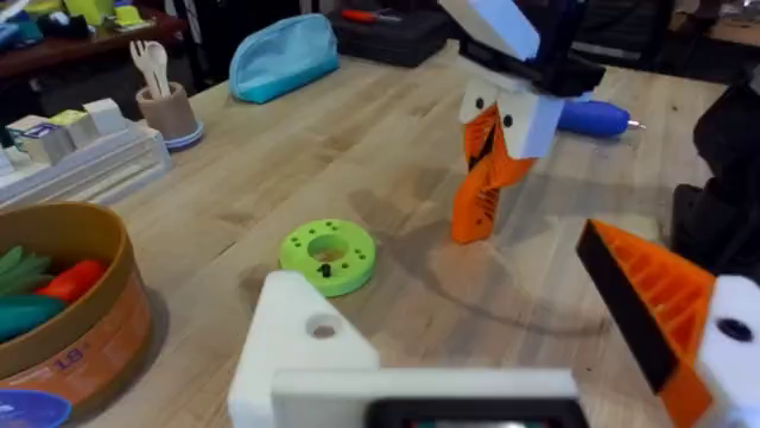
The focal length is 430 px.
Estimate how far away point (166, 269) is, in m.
0.404
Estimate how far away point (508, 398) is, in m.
0.077
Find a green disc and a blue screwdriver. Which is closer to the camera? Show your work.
Green disc: at (327, 252), depth ≈ 41.7 cm
Blue screwdriver: at (594, 117), depth ≈ 57.7 cm
Comparison: 41.7 < 57.7
Closer: green disc
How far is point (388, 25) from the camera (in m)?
0.806
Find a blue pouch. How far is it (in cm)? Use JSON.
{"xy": [285, 54], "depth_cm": 70.3}
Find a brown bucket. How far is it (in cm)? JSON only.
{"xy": [59, 310], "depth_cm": 25.3}
